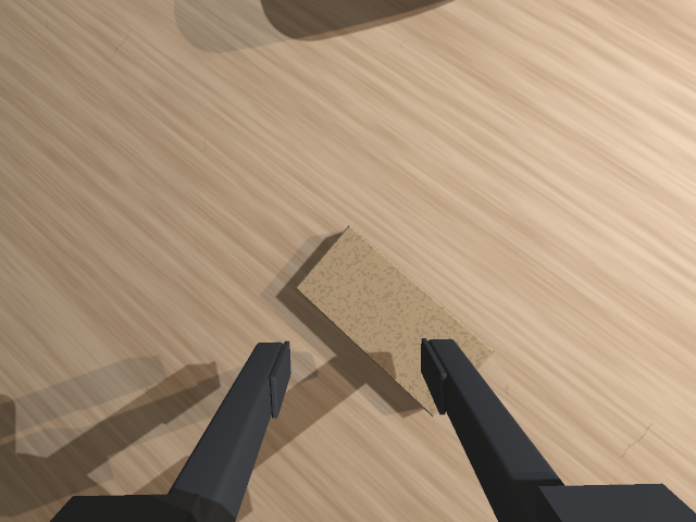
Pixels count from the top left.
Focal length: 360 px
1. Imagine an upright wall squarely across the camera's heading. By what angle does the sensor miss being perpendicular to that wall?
11°.
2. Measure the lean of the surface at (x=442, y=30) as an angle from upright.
90°.
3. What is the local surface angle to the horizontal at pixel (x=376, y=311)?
0°.
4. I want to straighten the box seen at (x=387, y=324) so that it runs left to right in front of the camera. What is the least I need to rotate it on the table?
41°.
